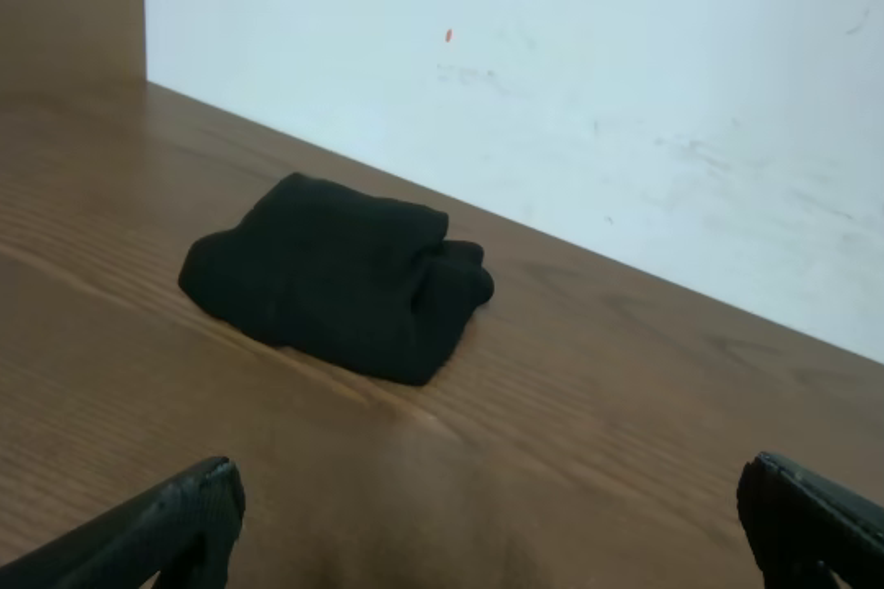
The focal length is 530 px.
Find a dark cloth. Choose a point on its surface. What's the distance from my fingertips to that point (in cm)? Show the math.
Where the fingertips would meet: pixel (488, 484), depth ≈ 9.5 cm
Dark cloth: pixel (334, 277), depth ≈ 34.4 cm
Ahead = object depth - fingertip depth = 34.4 - 9.5 = 24.9 cm
Right of the fingertips ≈ -10.2 cm
Down from the fingertips ≈ -4.6 cm
Distance = √(ahead² + right² + down²) = √(24.9² + (-10.2)² + (-4.6)²) = 27.3 cm
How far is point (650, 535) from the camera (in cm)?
30.8
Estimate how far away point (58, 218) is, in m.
0.38
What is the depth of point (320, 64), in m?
0.58
